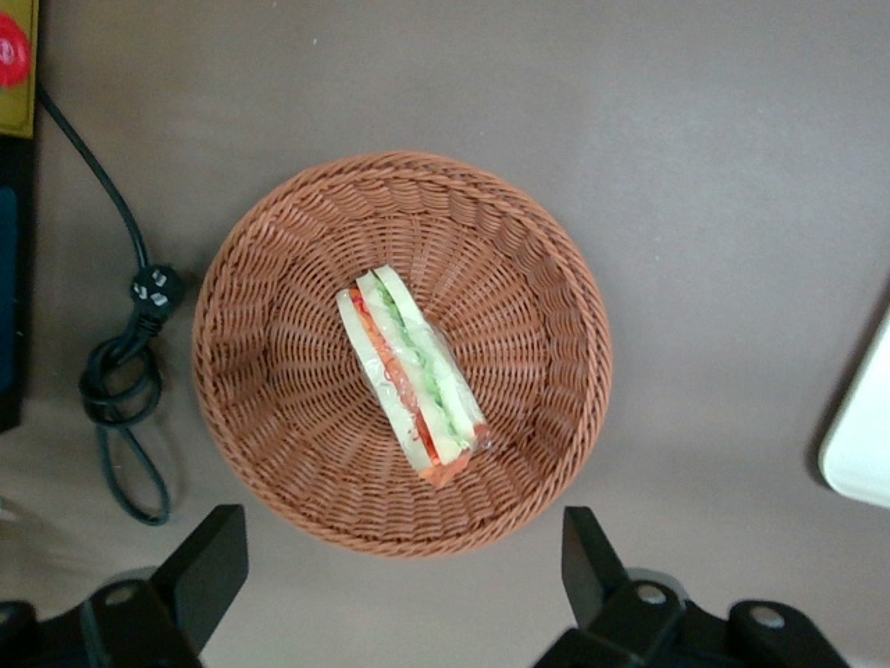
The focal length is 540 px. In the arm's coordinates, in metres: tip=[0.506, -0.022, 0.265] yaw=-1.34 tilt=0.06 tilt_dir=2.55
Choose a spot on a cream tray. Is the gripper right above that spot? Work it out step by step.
Cream tray: pixel (862, 440)
Where the gripper would land: (439, 366)
Gap right in the image ≈ 0.332 m
Gap up in the image ≈ -0.084 m
Image right, in the arm's axes = (cos(yaw), sin(yaw)) = (cos(-1.34), sin(-1.34)) = (0.229, -0.973)
Image up, in the arm's axes = (-sin(yaw), cos(yaw)) = (0.973, 0.229)
Move = gap right * image right + gap up * image up = 0.332 * (0.229, -0.973) + (-0.084) * (0.973, 0.229) = (-0.006, -0.342) m
Goal = tip + move = (0.506, -0.022) + (-0.006, -0.342) = (0.500, -0.364) m
Distance to move = sqrt((-0.006)^2 + (-0.342)^2) = 0.342 m
Lined up (within 0.02 m)? 0.342 >= 0.02, so no
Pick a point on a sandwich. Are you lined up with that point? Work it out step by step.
Sandwich: pixel (410, 376)
Where the gripper would land: (439, 366)
Gap right in the image ≈ -0.018 m
Gap up in the image ≈ -0.006 m
Image right, in the arm's axes = (cos(yaw), sin(yaw)) = (cos(-1.34), sin(-1.34)) = (0.229, -0.973)
Image up, in the arm's axes = (-sin(yaw), cos(yaw)) = (0.973, 0.229)
Move = gap right * image right + gap up * image up = -0.018 * (0.229, -0.973) + (-0.006) * (0.973, 0.229) = (-0.010, 0.016) m
Goal = tip + move = (0.506, -0.022) + (-0.010, 0.016) = (0.496, -0.006) m
Distance to move = sqrt((-0.010)^2 + 0.016^2) = 0.019 m
Lined up (within 0.02 m)? 0.019 < 0.02, so yes
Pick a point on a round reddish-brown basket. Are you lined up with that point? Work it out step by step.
Round reddish-brown basket: pixel (277, 277)
Where the gripper would land: (439, 366)
Gap right in the image ≈ -0.124 m
Gap up in the image ≈ 0.050 m
Image right, in the arm's axes = (cos(yaw), sin(yaw)) = (cos(-1.34), sin(-1.34)) = (0.229, -0.973)
Image up, in the arm's axes = (-sin(yaw), cos(yaw)) = (0.973, 0.229)
Move = gap right * image right + gap up * image up = -0.124 * (0.229, -0.973) + 0.050 * (0.973, 0.229) = (0.020, 0.132) m
Goal = tip + move = (0.506, -0.022) + (0.020, 0.132) = (0.526, 0.110) m
Distance to move = sqrt(0.020^2 + 0.132^2) = 0.134 m
Lined up (within 0.02 m)? 0.134 >= 0.02, so no
